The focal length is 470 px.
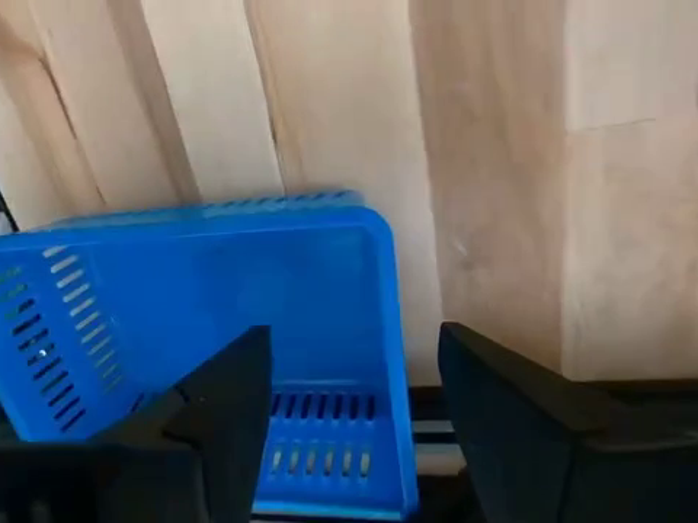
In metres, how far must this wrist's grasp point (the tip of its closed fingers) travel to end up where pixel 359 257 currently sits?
0.075

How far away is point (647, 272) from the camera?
0.167 m

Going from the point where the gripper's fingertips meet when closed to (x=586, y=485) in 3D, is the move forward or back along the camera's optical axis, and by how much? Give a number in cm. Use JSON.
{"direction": "back", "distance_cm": 5.0}

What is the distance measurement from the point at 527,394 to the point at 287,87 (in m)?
0.126

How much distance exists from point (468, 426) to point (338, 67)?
11.6 centimetres

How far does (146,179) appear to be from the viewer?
183mm

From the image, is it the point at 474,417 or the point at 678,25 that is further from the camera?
the point at 678,25

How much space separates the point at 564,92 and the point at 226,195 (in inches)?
4.73

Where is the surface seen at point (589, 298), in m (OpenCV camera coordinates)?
(0.086, 0.013, 0.175)

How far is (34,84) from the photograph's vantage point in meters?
0.173

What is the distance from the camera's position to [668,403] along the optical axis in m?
0.186

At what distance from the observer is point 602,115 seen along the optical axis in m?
0.148

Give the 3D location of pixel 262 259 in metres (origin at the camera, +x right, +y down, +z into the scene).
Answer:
(-0.035, -0.001, 0.190)

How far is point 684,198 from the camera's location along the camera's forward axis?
155mm

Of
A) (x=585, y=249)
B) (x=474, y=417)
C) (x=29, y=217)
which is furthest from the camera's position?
(x=29, y=217)

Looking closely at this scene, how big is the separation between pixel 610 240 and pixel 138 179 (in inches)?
6.86

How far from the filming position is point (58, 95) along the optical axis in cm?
17.4

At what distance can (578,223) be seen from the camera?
16.4 cm

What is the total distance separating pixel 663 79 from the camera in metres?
0.142

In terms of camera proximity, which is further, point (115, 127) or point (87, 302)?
point (87, 302)

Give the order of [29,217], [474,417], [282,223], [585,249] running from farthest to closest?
1. [29,217]
2. [585,249]
3. [282,223]
4. [474,417]

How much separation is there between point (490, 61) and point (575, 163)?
4.2 centimetres

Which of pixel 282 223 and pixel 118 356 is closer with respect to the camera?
pixel 282 223

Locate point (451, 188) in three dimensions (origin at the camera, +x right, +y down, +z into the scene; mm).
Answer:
(35, -25, 165)

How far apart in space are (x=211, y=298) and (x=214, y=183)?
5.3 cm

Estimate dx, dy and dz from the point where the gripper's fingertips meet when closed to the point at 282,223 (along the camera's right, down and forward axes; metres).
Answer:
(-0.022, -0.029, 0.020)

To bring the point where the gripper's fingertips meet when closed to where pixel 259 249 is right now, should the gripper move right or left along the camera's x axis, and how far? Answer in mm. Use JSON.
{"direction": "left", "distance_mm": 40}
